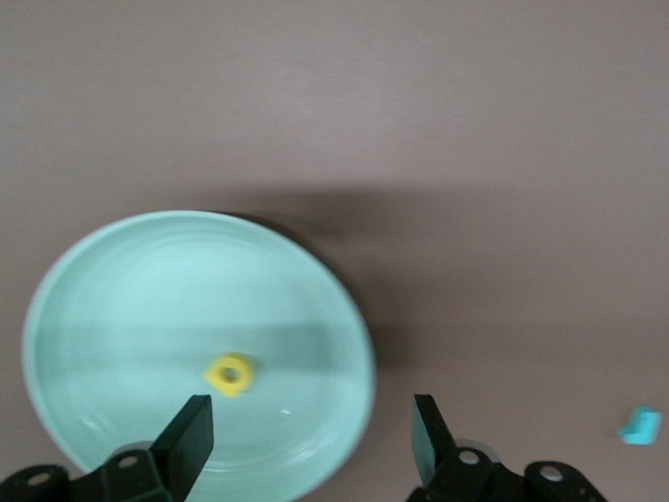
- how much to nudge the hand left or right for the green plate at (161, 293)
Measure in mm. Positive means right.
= -95
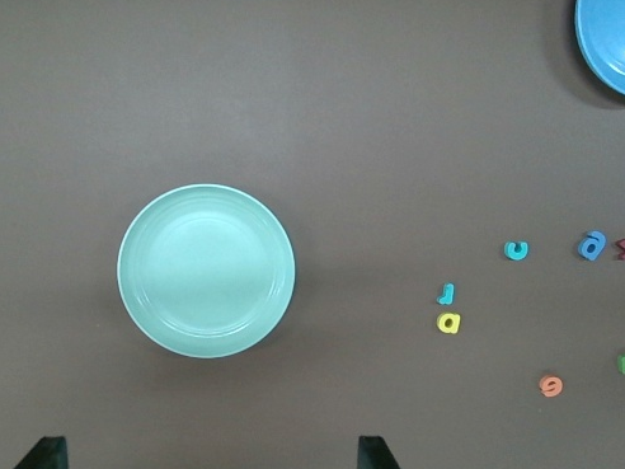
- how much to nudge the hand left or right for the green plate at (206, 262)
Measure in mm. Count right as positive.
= -35
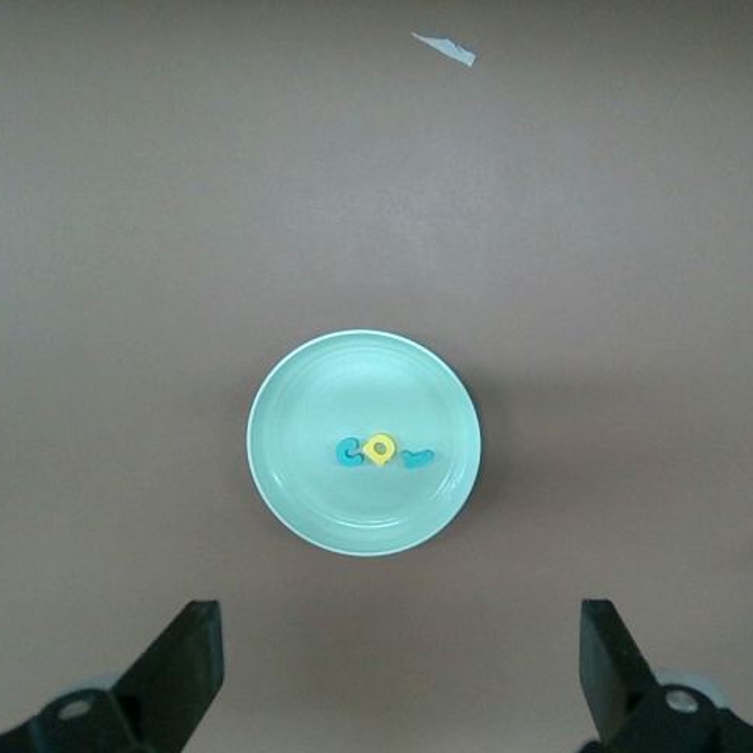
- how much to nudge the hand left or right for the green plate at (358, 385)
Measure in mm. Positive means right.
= -62
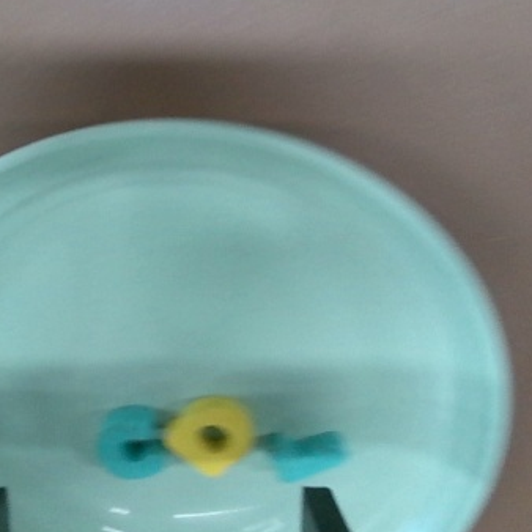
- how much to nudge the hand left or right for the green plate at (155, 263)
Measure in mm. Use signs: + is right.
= -1
